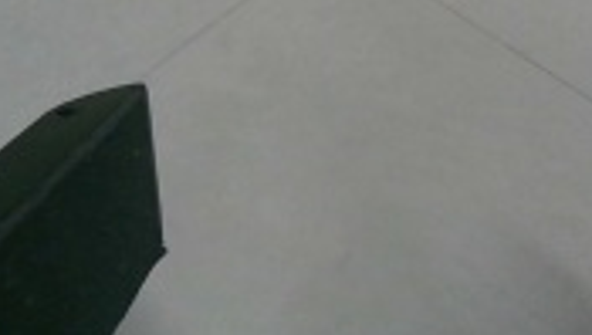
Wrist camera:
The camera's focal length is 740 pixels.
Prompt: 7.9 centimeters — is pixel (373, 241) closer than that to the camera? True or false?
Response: false

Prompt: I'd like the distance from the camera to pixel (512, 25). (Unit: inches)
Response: Depth: 6.1 inches.

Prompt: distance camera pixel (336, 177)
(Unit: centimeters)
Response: Around 13.9 centimeters.

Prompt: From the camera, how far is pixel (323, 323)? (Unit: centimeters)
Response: 12.6 centimeters from the camera.

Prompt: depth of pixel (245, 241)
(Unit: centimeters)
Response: Somewhere near 13.4 centimeters.

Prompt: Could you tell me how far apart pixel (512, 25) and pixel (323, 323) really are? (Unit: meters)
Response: About 0.076 meters.

